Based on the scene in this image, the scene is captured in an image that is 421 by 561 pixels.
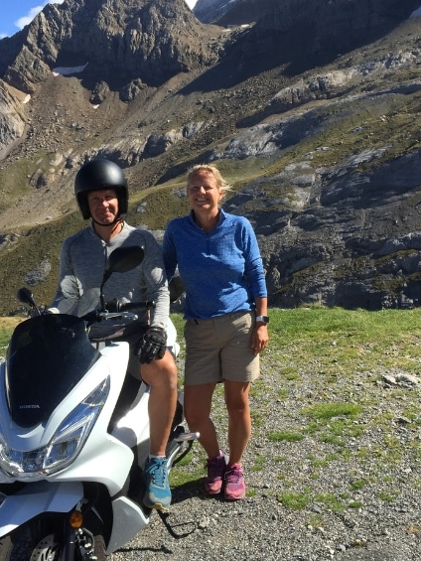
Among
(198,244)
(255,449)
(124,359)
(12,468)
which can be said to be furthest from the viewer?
(255,449)

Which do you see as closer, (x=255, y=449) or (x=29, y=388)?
(x=29, y=388)

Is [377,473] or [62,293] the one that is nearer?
[62,293]

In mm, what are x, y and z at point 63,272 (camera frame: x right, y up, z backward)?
(-1403, 75, -5122)

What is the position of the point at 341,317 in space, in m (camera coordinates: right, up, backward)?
(4.04, -1.13, -17.24)

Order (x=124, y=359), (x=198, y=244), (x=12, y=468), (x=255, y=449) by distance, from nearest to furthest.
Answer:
1. (x=12, y=468)
2. (x=124, y=359)
3. (x=198, y=244)
4. (x=255, y=449)

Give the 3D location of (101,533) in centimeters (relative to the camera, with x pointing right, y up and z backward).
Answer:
(-83, -193, -420)

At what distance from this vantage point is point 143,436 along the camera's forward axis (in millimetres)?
4909

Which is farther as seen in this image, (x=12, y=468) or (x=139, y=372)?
(x=139, y=372)

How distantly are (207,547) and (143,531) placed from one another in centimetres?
69

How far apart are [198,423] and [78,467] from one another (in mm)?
2201

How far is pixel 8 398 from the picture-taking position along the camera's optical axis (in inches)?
159

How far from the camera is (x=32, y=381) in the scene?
403cm

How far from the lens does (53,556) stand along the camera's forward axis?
383 centimetres

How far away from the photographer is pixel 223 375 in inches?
230

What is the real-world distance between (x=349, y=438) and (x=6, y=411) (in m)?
4.83

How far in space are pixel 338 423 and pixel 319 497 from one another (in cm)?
217

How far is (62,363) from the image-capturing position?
413 centimetres

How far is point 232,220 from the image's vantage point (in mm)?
5654

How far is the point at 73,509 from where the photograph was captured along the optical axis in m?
3.88

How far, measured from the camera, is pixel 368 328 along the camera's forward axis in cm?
1476

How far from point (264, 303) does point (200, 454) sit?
2.61 meters

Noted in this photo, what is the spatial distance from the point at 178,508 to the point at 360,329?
32.7 feet
